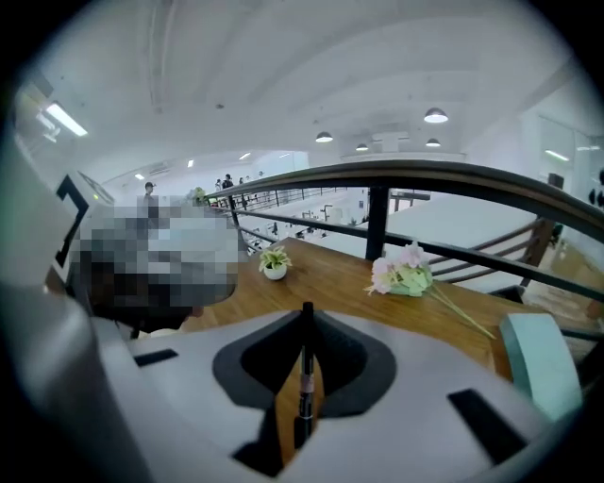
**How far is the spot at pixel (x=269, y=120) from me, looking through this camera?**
10.4 feet

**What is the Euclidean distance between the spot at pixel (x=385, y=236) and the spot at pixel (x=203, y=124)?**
13.7 feet

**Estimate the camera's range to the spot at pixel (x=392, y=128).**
10.9 feet

